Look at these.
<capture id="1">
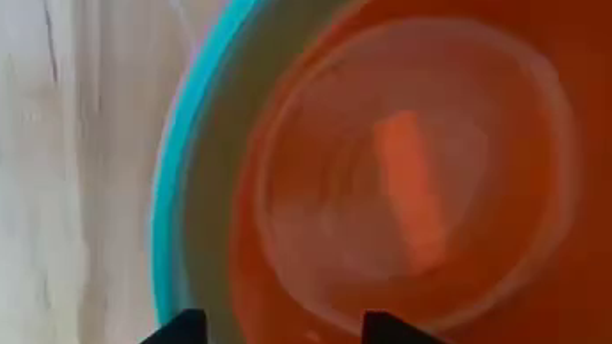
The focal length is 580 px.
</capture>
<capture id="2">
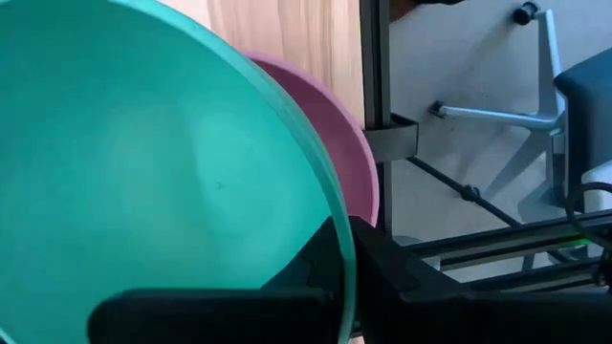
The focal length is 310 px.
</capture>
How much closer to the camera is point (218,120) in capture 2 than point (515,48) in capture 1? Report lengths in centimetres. 5.1 centimeters
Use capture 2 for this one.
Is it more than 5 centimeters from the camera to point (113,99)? yep
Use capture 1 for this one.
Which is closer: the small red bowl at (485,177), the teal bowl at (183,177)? the teal bowl
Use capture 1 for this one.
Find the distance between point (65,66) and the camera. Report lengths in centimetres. 16.1 centimeters
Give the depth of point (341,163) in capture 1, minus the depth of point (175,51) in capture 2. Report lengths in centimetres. 7.1 centimeters
